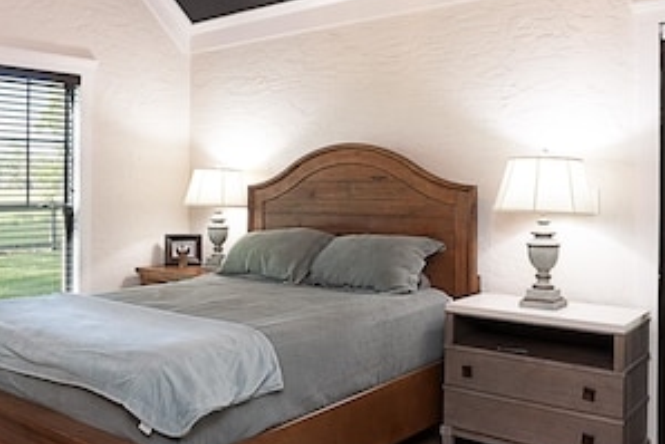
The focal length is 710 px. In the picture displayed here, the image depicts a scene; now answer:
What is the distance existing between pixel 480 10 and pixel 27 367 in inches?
112

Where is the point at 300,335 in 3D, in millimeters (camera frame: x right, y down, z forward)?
(-128, 433, 2754)

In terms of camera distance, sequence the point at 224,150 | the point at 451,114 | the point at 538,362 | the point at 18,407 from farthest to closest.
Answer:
the point at 224,150, the point at 451,114, the point at 538,362, the point at 18,407

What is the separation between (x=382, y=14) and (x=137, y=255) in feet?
7.61

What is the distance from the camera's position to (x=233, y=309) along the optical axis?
10.2ft

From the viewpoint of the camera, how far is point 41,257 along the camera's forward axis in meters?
4.43

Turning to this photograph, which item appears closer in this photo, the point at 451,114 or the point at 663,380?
the point at 663,380

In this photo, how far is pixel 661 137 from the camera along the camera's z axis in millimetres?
3271

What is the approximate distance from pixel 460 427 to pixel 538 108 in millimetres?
1628

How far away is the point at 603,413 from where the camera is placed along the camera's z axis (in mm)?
2995

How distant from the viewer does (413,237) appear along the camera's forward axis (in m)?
3.96

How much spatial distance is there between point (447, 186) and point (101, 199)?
7.45ft

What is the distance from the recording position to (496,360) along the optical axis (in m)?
3.24

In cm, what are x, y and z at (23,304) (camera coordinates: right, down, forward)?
(-131, 35, 298)

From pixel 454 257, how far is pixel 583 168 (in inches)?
32.8

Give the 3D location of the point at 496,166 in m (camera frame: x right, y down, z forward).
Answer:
(0.87, -0.30, 3.86)

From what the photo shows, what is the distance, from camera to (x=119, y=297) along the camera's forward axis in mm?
3317

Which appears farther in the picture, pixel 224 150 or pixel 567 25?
pixel 224 150

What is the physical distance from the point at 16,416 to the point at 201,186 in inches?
97.0

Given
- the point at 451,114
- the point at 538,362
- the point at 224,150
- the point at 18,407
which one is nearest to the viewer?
the point at 18,407

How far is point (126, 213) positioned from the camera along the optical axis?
4826mm

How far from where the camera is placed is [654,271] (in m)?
3.32

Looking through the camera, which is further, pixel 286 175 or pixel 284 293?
pixel 286 175
